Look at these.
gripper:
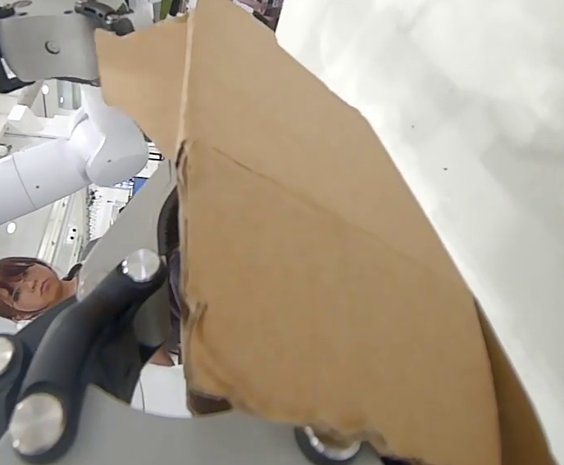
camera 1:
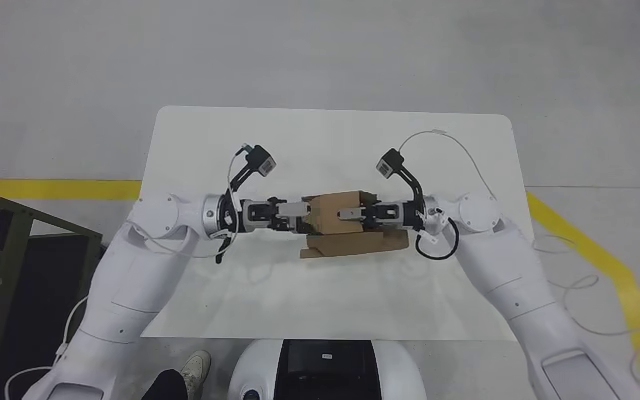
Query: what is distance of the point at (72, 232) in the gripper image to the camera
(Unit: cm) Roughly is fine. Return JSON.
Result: {"estimate_cm": 514}
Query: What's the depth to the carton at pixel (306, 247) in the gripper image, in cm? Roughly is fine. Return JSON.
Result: {"estimate_cm": 8}
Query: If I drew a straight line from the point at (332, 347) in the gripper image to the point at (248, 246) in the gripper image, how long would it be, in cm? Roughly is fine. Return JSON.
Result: {"estimate_cm": 2}
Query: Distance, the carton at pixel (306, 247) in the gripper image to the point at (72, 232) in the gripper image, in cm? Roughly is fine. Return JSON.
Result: {"estimate_cm": 586}
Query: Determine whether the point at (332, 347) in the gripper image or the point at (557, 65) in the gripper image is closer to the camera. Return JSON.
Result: {"estimate": "point at (332, 347) in the gripper image"}
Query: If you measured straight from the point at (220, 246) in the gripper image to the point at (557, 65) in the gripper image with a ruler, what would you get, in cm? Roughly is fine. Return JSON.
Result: {"estimate_cm": 19}
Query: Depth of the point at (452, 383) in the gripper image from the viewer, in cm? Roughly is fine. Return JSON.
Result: {"estimate_cm": 9}
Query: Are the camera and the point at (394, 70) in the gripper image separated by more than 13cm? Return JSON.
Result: {"estimate": true}
